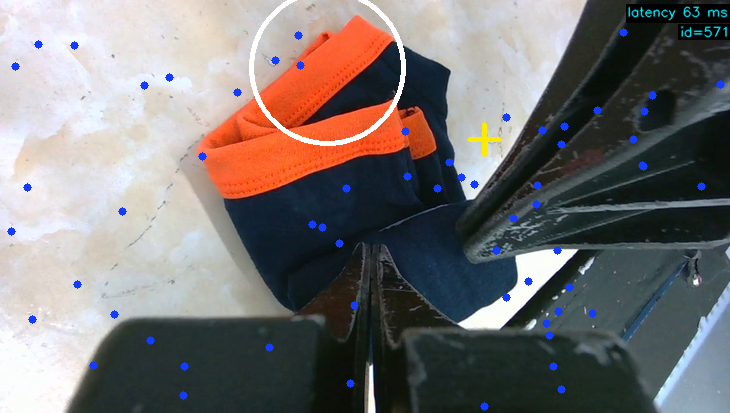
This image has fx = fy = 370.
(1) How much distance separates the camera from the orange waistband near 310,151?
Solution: 136 millimeters
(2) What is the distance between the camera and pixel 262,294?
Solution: 153 millimeters
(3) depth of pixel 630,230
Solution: 124 millimeters
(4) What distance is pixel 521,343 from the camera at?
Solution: 32 millimeters
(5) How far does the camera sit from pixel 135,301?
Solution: 133 millimeters
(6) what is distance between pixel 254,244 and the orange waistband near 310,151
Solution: 41 millimeters
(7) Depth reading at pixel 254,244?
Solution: 138 millimeters
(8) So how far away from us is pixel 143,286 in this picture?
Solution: 134 millimeters
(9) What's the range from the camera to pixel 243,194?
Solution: 130 millimeters
